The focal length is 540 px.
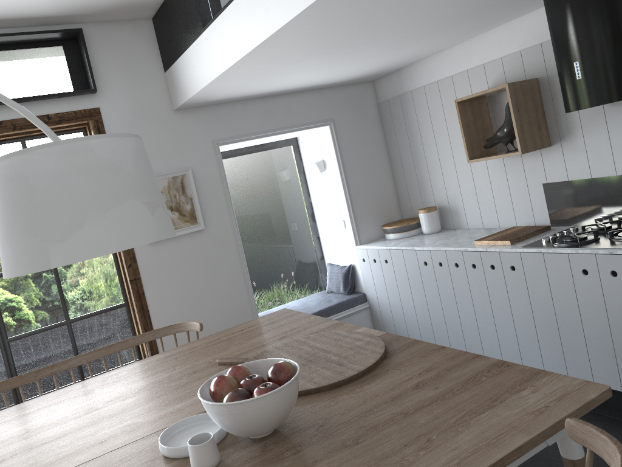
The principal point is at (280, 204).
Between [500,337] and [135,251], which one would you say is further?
[135,251]

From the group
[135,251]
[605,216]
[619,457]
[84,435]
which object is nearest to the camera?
[619,457]

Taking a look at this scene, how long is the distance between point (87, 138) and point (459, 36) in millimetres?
3115

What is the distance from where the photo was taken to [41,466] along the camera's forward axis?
1.73 metres

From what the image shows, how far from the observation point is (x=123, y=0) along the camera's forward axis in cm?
353

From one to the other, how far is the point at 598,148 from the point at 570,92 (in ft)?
1.84

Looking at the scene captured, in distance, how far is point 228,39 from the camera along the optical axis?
9.69ft

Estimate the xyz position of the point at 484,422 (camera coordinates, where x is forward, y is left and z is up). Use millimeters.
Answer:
(1385, -529, -563)

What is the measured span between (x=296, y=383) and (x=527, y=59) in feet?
9.50

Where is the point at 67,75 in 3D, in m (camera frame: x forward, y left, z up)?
(3.81, 1.51, 0.91)

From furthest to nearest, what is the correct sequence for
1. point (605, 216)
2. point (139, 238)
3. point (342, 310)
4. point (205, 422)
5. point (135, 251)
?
point (342, 310) → point (135, 251) → point (605, 216) → point (205, 422) → point (139, 238)

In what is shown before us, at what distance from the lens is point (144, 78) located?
3932 millimetres

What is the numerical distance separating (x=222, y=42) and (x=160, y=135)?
116 centimetres

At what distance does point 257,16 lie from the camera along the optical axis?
2618 millimetres

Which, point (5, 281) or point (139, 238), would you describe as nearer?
point (139, 238)

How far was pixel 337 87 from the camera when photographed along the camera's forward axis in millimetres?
4704

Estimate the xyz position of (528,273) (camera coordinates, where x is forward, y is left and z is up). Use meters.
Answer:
(3.18, -1.47, -0.41)

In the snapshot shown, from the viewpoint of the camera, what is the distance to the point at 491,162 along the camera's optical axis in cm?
394

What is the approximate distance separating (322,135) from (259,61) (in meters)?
1.82

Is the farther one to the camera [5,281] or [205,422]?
[5,281]

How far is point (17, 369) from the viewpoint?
358 cm

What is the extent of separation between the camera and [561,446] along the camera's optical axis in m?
1.46

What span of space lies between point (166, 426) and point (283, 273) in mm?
3235
